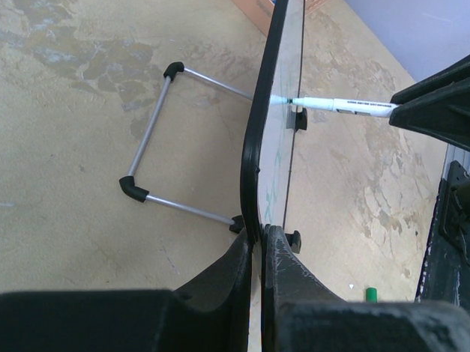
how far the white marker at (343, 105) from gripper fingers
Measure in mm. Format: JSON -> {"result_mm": 121}
